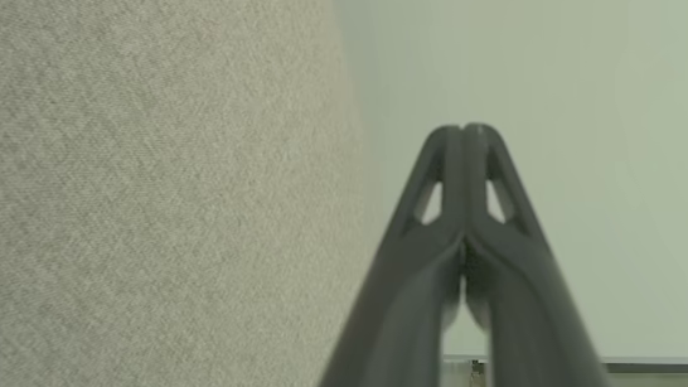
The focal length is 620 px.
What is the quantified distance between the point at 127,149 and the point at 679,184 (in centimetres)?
88.1

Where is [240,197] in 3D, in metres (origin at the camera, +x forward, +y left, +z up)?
(0.288, 0.045, -0.001)

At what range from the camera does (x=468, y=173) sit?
0.09 meters

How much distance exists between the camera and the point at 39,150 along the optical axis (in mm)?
182

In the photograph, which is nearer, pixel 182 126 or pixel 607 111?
pixel 182 126

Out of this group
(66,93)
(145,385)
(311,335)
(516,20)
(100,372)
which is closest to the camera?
(66,93)

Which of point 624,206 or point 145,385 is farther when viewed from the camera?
point 624,206

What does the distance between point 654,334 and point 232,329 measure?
1.10 metres

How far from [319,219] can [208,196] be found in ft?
0.43

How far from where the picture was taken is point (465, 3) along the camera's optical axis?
0.75 metres

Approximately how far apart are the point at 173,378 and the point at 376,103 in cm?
68.2

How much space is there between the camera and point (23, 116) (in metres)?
0.17

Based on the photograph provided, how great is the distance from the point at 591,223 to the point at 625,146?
0.17 m

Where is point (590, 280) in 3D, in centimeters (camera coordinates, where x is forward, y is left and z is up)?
(106.9, -43.8, -15.6)

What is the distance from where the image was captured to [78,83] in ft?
0.63

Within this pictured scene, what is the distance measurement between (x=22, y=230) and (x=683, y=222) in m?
0.98

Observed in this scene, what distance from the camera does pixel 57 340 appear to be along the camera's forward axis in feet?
0.64

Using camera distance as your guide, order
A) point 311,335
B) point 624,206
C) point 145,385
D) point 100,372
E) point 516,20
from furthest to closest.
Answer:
point 624,206, point 516,20, point 311,335, point 145,385, point 100,372

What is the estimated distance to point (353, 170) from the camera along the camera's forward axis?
1.529 ft

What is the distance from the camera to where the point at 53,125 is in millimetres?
186

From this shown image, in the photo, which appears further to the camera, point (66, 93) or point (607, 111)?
point (607, 111)

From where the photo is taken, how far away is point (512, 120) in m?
0.86

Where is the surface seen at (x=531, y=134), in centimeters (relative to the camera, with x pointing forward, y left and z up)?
(87.0, -27.4, 8.6)
